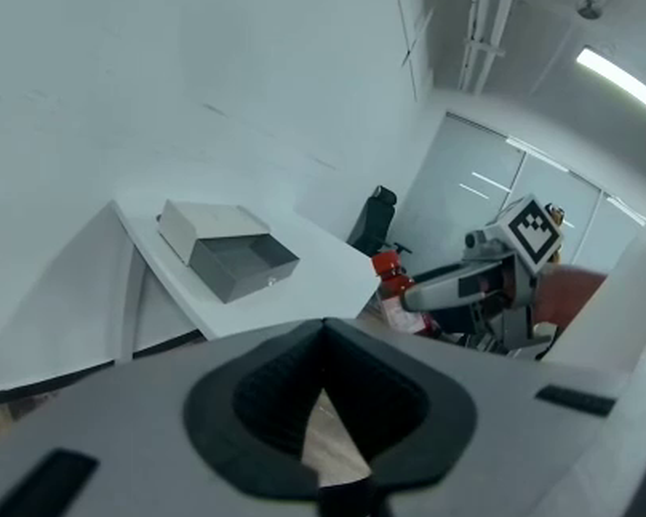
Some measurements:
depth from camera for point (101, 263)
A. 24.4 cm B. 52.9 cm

B. 52.9 cm

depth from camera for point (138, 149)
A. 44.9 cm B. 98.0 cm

A. 44.9 cm

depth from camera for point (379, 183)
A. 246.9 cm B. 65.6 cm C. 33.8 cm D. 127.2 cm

A. 246.9 cm

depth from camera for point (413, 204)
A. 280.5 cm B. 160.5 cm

A. 280.5 cm

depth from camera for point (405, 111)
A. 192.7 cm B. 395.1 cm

A. 192.7 cm

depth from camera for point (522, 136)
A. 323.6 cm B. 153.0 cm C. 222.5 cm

C. 222.5 cm

